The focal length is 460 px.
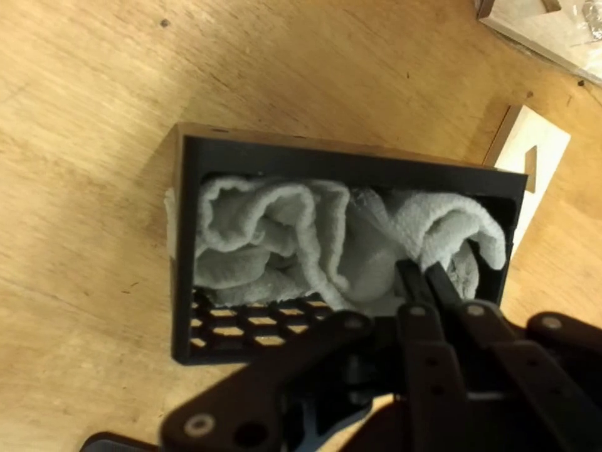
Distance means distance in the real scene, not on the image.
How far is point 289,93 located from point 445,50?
0.111 metres

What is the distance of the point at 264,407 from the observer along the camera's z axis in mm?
90

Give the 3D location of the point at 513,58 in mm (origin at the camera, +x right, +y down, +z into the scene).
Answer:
(149, -118, 314)

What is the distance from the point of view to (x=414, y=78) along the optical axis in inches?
11.75

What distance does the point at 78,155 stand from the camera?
0.849 ft

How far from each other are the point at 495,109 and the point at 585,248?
0.511 feet

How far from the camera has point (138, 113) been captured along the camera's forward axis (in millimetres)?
261

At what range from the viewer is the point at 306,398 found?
4.01 inches

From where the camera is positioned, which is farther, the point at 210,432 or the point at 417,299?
the point at 417,299

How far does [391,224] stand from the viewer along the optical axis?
17.1 centimetres

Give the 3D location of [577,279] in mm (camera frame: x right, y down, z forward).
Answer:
(239, 46, 381)

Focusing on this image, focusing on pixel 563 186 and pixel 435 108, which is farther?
pixel 563 186

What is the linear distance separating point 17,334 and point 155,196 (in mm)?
110

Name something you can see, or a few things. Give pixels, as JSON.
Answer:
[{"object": "black upright perforated box", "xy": [347, 159]}, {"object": "off-white soft fabric cloth", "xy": [316, 251]}]

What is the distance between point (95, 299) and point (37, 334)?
3.7 centimetres

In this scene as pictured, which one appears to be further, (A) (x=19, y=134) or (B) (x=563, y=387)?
(A) (x=19, y=134)

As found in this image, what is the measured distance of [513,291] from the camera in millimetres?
364

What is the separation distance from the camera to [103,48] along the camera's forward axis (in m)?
0.249
